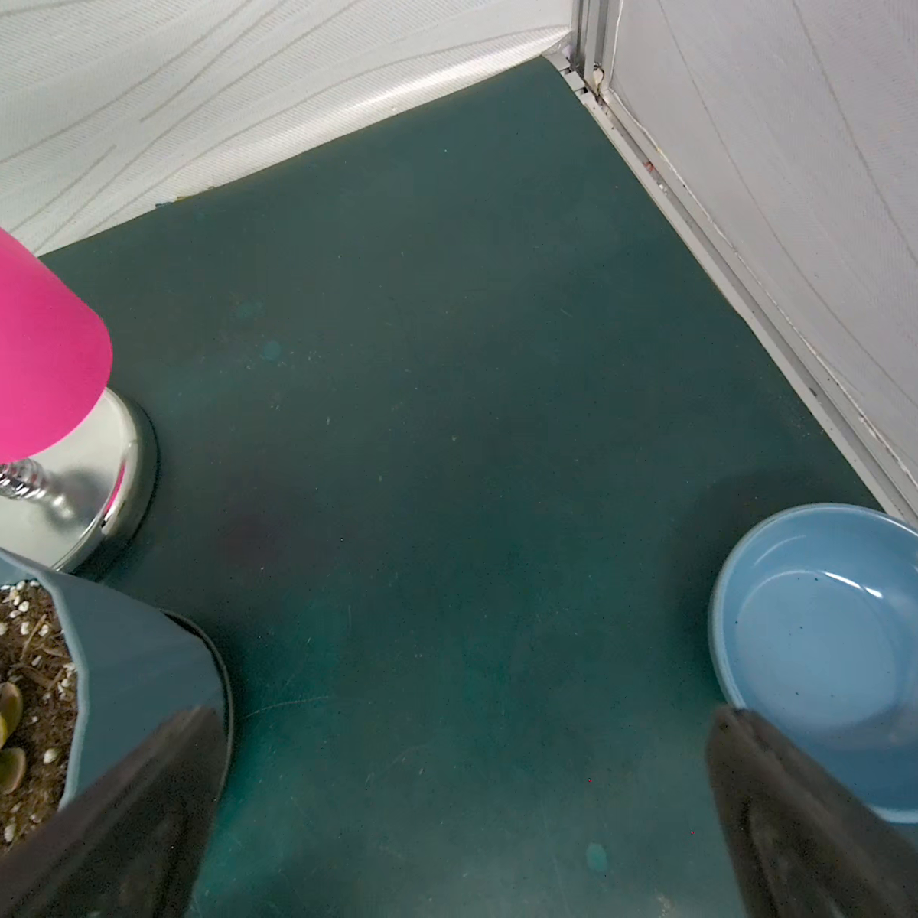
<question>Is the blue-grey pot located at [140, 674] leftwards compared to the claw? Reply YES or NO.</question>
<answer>YES.</answer>
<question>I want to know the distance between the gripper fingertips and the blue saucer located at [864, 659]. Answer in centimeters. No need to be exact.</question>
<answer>26 centimeters.</answer>
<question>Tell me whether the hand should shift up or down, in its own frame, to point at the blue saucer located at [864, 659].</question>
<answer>Down.</answer>
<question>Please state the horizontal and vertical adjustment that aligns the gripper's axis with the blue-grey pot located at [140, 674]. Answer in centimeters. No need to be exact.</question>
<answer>Left by 12 centimeters and down by 8 centimeters.</answer>
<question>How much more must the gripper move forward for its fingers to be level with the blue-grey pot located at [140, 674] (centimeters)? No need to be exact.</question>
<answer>8 centimeters.</answer>
